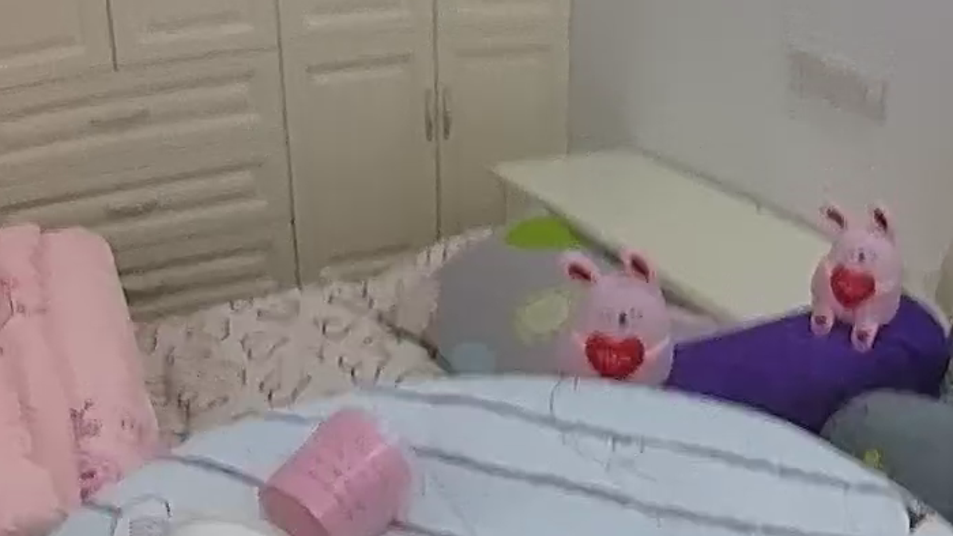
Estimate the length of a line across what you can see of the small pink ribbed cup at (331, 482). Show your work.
Physical size ≈ 6.2 cm
Opposite edges: (299, 447), (381, 535)
Size in the image = √((381 - 299)² + (535 - 447)²) = 120 px
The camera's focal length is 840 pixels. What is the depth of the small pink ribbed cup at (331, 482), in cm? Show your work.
Distance = focal length × physical size / size in the image = 840 × 6.2 / 120 = 43.4 cm
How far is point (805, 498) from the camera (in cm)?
46.7
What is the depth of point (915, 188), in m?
1.264
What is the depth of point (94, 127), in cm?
177.4
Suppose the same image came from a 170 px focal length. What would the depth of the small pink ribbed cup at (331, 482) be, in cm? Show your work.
Distance = focal length × physical size / size in the image = 170 × 6.2 / 120 = 8.8 cm
